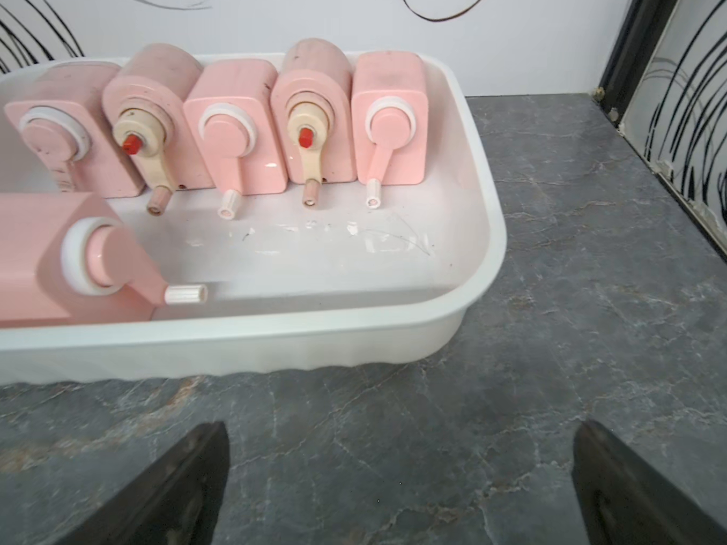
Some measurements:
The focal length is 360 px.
**To center the pink sharpener @ [229, 98] on the gripper's axis, what sideways and vertical motion is required? Answer in a sentence.**
For a straight-on approach to the pink sharpener @ [229, 98], shift the end effector 11.3 centimetres left and 5.7 centimetres up.

**Where is the white storage box @ [343, 284] left-right relative to the gripper fingers, and how far? Answer in a sentence.**
The lateral move that lines the hand up with the white storage box @ [343, 284] is 3.7 centimetres left.

**How far forward, along the gripper's axis, is the white storage box @ [343, 284] from the tips of the jaws? Answer in a sentence.**
Ignoring sideways offset, the white storage box @ [343, 284] is ahead of the fingertips along the gripper's axis by 13.3 centimetres.

**How far does the hand need to go straight ahead to be even with the pink sharpener @ [229, 98]? Answer in a sentence.**
Measured along the approach axis, the fingertips are short of the pink sharpener @ [229, 98] by 18.4 centimetres.

